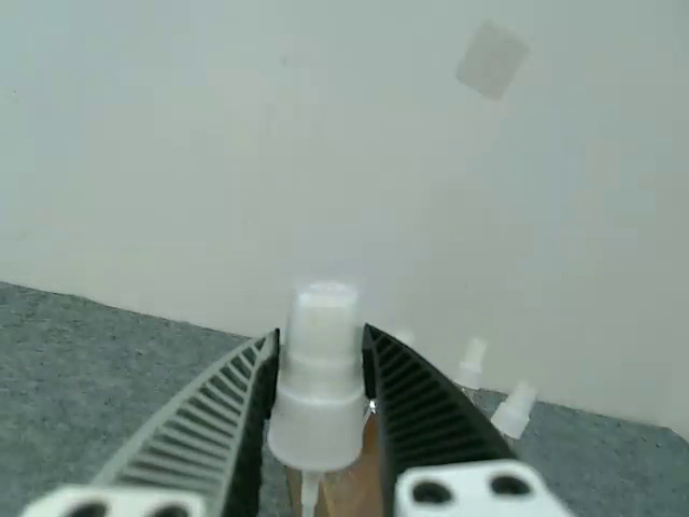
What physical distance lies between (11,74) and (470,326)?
1.737ft

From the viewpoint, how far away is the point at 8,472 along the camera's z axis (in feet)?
0.980

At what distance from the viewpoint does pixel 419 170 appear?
504 millimetres

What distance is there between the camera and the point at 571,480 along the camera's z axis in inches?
21.22

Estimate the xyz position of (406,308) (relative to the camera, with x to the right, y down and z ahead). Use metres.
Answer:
(0.074, 0.057, 0.567)

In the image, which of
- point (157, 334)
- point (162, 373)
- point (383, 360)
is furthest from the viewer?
point (157, 334)

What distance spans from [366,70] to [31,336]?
1.236ft

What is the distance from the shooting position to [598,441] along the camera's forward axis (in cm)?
64.6

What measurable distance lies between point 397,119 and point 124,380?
1.132 ft

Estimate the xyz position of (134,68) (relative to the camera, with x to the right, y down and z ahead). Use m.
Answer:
(-0.181, -0.165, 0.421)

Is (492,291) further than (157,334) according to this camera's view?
Yes

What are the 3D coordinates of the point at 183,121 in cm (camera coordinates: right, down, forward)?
(-14.6, -12.6, 44.4)

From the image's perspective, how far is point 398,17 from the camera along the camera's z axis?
1.460ft

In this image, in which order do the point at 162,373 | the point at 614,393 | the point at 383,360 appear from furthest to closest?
the point at 614,393 → the point at 162,373 → the point at 383,360

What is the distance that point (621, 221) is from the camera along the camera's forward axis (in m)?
0.575

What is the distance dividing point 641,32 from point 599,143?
11.4 cm

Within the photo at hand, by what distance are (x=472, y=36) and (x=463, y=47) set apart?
13mm

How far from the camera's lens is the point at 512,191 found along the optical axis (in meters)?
0.533

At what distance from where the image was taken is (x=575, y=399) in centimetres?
67.7

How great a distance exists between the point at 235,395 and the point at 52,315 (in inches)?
16.88

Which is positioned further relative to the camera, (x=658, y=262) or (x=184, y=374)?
(x=658, y=262)

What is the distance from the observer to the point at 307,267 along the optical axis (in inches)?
20.53

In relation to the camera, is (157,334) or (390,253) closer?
(157,334)
